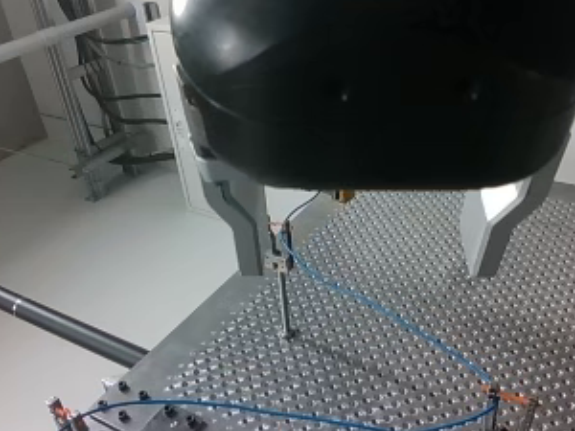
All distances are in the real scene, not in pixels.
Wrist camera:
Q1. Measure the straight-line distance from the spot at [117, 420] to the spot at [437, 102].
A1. Approx. 62.0 cm

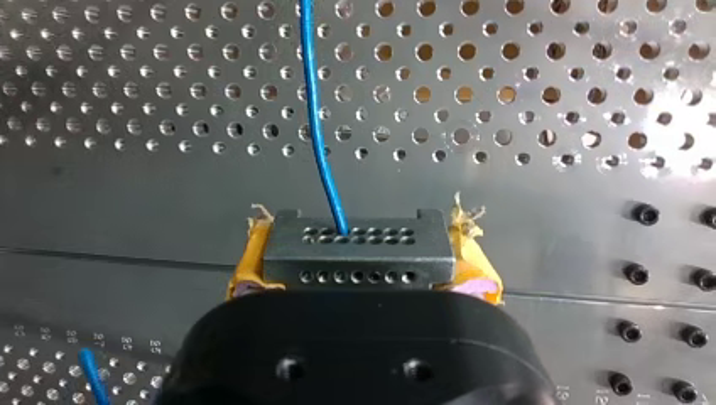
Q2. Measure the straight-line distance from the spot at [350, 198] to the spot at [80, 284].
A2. Approx. 18.3 cm

